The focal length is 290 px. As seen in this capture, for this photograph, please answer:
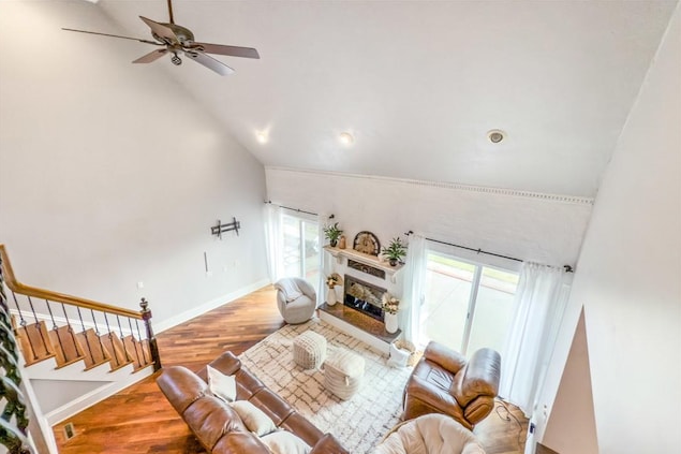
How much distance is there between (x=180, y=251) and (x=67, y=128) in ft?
7.96

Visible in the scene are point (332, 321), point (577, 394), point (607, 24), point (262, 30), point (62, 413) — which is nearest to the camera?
point (607, 24)

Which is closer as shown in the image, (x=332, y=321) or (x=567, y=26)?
(x=567, y=26)

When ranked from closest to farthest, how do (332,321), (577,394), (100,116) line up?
(577,394) < (100,116) < (332,321)

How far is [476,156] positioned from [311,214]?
3.47 meters

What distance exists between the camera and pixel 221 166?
5624mm

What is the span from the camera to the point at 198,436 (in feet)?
7.52

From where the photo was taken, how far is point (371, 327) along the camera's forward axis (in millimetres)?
5206

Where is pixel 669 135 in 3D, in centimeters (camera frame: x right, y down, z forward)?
(129, -36, 112)

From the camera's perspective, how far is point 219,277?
608cm

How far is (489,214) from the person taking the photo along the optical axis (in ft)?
12.5

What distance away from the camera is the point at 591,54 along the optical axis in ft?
6.27

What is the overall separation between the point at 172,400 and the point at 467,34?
3.91m

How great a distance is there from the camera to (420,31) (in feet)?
7.24

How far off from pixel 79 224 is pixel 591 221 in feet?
21.1

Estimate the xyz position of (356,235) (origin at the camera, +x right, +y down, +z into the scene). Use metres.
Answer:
(0.30, 0.16, 5.32)

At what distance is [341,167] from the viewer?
4944mm

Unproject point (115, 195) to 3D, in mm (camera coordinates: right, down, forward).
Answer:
(-3447, -474, 4401)

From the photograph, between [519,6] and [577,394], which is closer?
[519,6]

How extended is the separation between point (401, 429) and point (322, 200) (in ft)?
12.8

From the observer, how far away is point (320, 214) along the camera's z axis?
5.70 metres

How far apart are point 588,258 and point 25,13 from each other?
6445mm

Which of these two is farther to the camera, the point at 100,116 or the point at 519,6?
the point at 100,116
